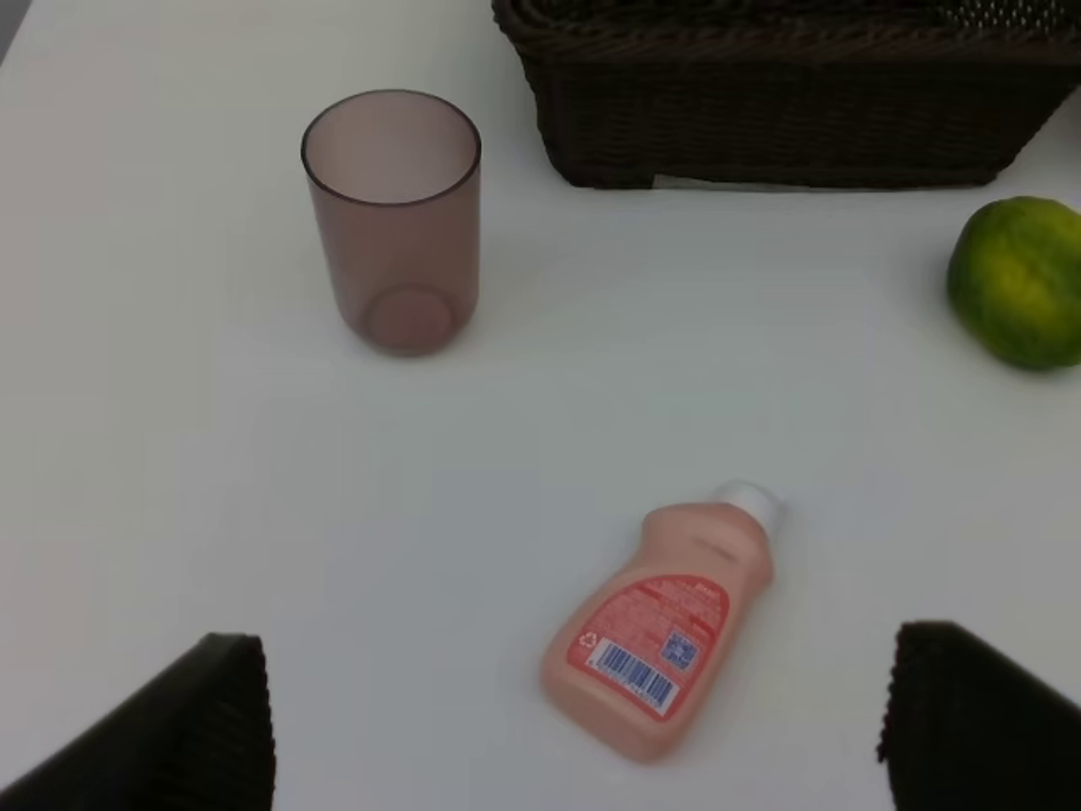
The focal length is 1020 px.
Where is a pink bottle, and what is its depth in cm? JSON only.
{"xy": [632, 666], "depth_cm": 35.4}
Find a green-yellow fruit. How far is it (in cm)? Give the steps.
Pixel: (1015, 266)
Endpoints: (1014, 198), (1014, 364)
Size in pixels = 364 - 198 = 166 px
Actual size: about 7.5 cm
Depth = focal length * actual size / size in pixels = 1020 * 7.5 / 166 = 46.1 cm
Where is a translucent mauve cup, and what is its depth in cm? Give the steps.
Pixel: (392, 156)
Endpoints: (391, 90), (391, 352)
Size in pixels = 352 - 90 = 262 px
Actual size: about 11.1 cm
Depth = focal length * actual size / size in pixels = 1020 * 11.1 / 262 = 43.2 cm
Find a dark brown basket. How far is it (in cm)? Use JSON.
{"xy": [857, 93], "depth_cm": 47.3}
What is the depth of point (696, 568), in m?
0.37
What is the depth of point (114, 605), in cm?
38.9
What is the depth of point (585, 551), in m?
0.41
